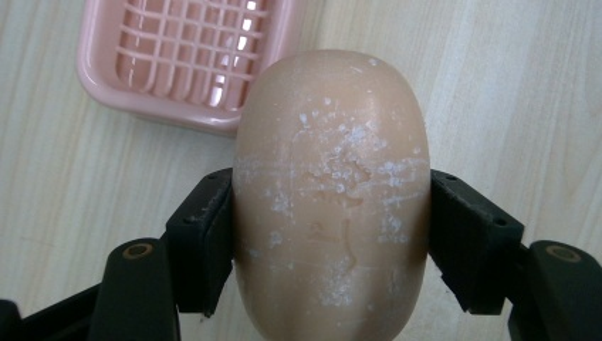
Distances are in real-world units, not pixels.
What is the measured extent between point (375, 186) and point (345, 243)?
1.5 cm

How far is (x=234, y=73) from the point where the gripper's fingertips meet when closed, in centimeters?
7.0

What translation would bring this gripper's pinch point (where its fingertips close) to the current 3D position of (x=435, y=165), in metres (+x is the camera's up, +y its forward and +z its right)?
(0.010, 0.039, 0.057)

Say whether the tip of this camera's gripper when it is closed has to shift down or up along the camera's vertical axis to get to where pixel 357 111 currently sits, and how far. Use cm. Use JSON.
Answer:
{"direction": "up", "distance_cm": 2.1}

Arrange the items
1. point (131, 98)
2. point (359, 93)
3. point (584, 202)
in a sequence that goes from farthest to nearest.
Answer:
point (584, 202) > point (131, 98) > point (359, 93)

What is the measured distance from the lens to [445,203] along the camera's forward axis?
81 mm

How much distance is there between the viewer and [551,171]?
15.1 cm

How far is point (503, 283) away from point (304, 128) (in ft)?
0.188

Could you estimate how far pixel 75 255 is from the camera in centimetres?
16.1

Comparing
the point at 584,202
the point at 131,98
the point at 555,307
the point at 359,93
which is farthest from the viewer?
the point at 584,202

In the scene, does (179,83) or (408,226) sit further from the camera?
(179,83)

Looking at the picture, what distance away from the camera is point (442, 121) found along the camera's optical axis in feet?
0.500

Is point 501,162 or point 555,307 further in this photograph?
point 501,162

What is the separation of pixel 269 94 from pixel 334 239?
4.0 cm

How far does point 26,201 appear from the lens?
162 mm

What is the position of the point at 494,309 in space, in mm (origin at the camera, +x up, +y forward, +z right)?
(-32, 71, 45)

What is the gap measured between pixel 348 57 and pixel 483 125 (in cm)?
10.6

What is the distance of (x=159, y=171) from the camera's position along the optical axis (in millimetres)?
158

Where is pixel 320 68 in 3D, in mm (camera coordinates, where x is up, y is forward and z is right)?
(26, 77, 5)

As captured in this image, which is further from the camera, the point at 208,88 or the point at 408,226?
the point at 208,88

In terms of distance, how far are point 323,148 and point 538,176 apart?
5.42 inches

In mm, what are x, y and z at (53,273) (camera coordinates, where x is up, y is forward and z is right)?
(-54, 162, -131)

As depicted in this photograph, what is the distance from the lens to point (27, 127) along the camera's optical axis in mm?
161

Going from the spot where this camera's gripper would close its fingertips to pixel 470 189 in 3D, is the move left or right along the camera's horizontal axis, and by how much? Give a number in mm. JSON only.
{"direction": "right", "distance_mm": 36}

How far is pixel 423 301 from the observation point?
155 mm

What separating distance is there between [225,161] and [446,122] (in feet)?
0.369

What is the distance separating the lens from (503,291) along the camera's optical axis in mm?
70
